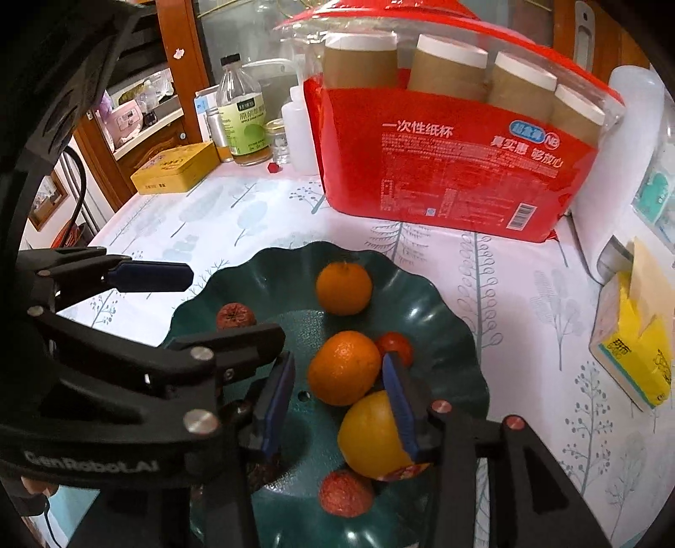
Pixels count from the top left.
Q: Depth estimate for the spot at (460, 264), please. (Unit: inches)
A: Around 8.9 in.
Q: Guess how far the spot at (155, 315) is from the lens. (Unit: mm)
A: The spot at (155, 315) sits about 216 mm away.
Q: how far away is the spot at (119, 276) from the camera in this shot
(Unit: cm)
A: About 10.2 cm from the camera.
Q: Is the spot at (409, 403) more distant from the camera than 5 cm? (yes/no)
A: Yes
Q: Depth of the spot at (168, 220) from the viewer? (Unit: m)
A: Roughly 0.312 m.
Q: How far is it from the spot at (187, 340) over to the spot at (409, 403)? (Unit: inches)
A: It comes to 3.1 in.
